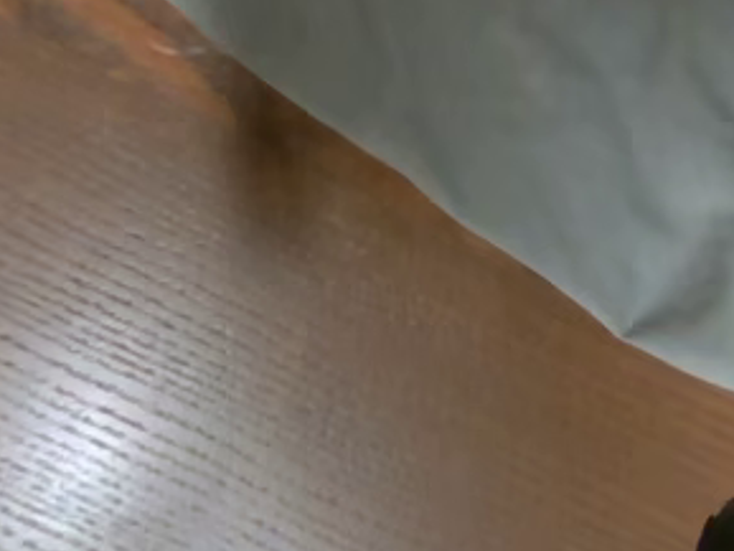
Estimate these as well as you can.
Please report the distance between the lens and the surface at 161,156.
19.9 cm
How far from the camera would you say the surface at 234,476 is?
21.4 cm
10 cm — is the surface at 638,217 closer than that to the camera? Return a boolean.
False
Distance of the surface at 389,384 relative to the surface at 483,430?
2.8 cm
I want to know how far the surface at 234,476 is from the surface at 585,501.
9.3 cm
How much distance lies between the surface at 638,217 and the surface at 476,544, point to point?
9.5 cm
